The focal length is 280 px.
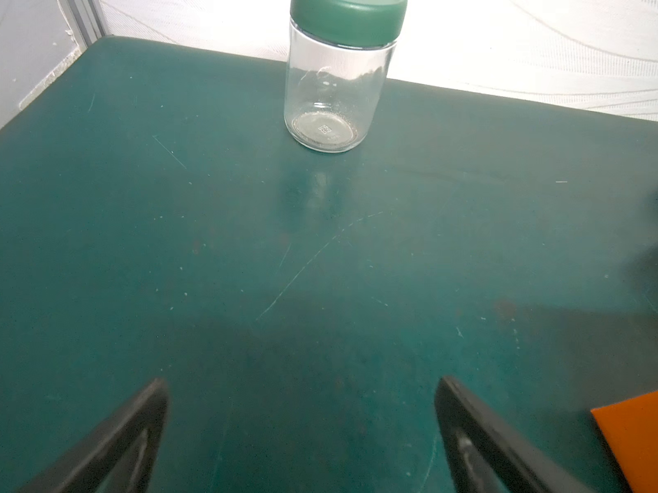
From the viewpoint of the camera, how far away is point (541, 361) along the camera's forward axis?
0.191 m

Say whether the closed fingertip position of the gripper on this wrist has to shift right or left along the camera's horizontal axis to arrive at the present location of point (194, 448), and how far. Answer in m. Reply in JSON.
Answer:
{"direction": "left", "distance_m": 0.055}

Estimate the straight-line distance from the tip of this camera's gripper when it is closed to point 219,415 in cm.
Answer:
7.2

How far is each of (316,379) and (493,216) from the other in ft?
0.662

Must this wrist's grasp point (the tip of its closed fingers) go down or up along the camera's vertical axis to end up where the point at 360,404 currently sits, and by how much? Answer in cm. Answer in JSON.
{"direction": "down", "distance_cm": 3.3}

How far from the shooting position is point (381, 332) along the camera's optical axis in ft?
0.592

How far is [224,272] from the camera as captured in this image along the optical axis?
0.592 feet

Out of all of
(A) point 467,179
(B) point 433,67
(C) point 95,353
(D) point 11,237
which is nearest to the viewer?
(C) point 95,353

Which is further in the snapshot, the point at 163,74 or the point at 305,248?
the point at 163,74

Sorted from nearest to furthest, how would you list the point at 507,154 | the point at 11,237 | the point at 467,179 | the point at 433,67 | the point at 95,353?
the point at 95,353, the point at 11,237, the point at 467,179, the point at 507,154, the point at 433,67

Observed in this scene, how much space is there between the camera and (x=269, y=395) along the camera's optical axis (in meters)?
0.149

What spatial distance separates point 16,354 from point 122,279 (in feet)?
0.193

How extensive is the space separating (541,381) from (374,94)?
0.221 metres

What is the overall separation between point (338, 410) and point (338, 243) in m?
0.102

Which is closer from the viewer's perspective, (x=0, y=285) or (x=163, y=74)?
(x=0, y=285)

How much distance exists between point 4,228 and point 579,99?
0.637 metres

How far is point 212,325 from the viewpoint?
16.1cm

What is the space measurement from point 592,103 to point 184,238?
54.6 cm

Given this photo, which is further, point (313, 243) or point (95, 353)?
point (313, 243)

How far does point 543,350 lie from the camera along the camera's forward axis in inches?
7.70

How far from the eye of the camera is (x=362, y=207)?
0.234m

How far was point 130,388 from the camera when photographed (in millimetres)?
137

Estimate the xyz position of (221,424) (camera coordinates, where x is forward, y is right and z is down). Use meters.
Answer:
(0.138, -0.055, 0.084)

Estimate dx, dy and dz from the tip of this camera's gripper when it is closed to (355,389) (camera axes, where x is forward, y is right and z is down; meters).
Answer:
(0.064, 0.024, 0.027)

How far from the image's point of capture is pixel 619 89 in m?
0.403

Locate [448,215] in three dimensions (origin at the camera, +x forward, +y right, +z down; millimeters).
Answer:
(247, 100, -25)

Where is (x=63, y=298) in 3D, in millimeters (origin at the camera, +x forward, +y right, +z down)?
(152, -160, 30)
